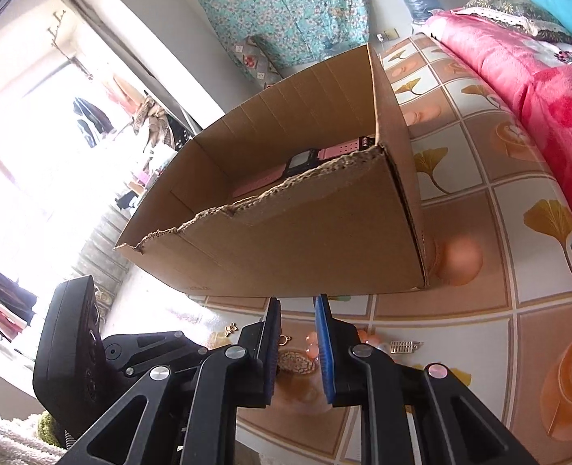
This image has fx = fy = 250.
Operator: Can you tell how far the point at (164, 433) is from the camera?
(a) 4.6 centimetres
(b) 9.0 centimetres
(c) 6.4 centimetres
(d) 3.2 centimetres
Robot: (a) 4.6 centimetres
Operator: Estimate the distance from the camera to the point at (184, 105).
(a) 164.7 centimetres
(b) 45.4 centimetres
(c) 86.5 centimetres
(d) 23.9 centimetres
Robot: (a) 164.7 centimetres
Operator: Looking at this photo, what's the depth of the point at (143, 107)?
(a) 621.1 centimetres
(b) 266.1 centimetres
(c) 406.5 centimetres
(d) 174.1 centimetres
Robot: (d) 174.1 centimetres
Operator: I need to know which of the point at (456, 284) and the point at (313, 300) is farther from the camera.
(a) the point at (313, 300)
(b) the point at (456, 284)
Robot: (a) the point at (313, 300)
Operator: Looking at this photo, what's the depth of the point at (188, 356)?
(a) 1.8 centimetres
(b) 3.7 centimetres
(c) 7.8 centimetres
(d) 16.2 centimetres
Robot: (d) 16.2 centimetres
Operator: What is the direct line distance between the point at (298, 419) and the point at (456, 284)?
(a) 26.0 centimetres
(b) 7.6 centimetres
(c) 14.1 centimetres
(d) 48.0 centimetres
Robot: (c) 14.1 centimetres
